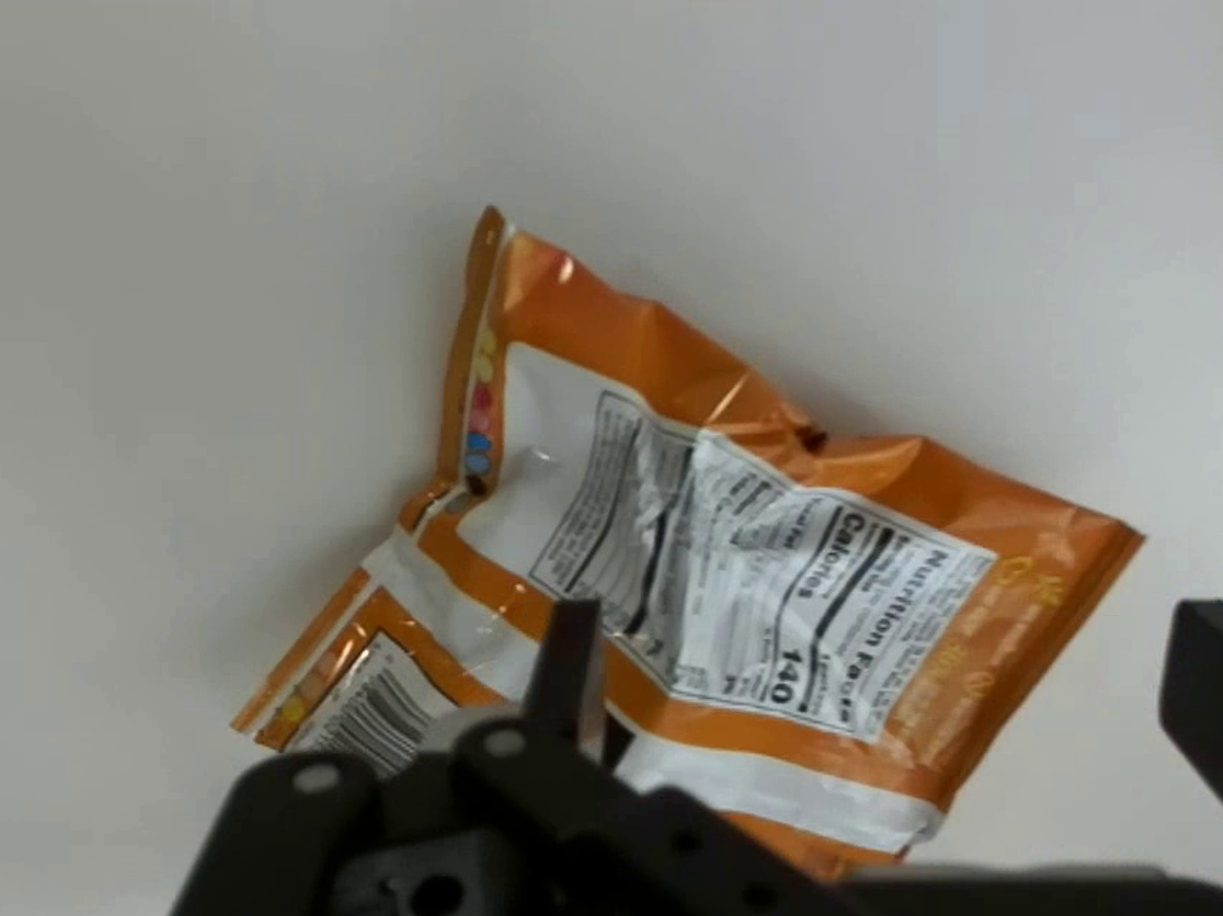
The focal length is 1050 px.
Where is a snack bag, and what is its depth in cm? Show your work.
Location: (848, 587)
Opposite edges: (416, 495), (967, 770)
Size in the image = sqrt((967 - 416)^2 + (770 - 495)^2) = 616 px
Real size ≈ 14.3 cm
Depth = focal length * real size / size in the image = 1050 * 14.3 / 616 = 24.4 cm
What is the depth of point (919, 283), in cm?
22.6
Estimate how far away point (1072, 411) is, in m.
0.237
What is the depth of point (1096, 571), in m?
0.231
